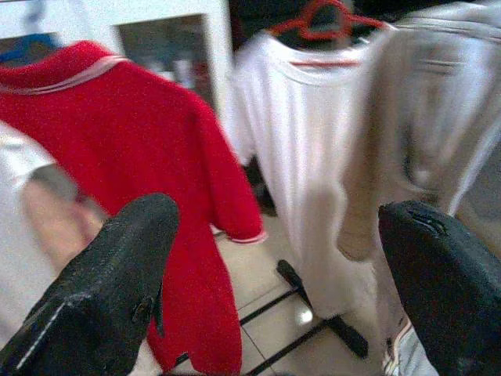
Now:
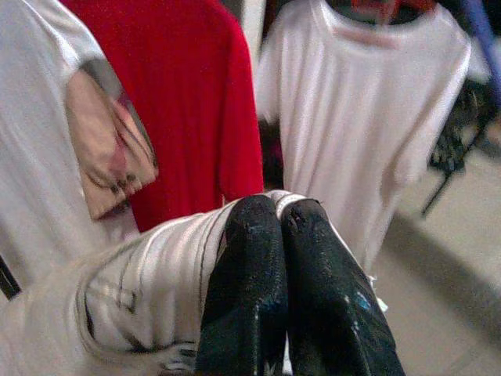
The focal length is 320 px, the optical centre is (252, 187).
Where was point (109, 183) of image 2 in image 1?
hidden
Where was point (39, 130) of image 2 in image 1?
[9, 240]
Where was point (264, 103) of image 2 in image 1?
[242, 144]
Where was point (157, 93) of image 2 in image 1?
[120, 175]
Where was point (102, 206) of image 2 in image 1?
hidden
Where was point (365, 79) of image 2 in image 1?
[333, 101]
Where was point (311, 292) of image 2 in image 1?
on the gripper
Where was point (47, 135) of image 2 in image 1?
[17, 243]
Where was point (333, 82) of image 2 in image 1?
[304, 110]
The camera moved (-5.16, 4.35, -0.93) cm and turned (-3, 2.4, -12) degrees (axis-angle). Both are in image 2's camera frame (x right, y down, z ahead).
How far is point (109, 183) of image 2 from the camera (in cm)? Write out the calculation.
In image 1: hidden, so can't triangulate
Depth by eye ≈ 35.2 cm
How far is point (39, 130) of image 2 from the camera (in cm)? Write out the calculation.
In image 1: (9, 240)
Lens distortion: small
Without the rotation = (9, 240) rotated by (3, -2.4, 12) degrees = (-16, 170)
Shift in x = -16 - 39 = -55 px
Pixels from centre = -16 - 252 = -268 px
Depth = (focal length * move right - pixels from centre * move ahead) / shift = (320 * (-5.16) - (-268) * (-0.93)) / (-55) = (-1651.2 - 249.24) / (-55) = -1900.44 / (-55) = 34.6 cm
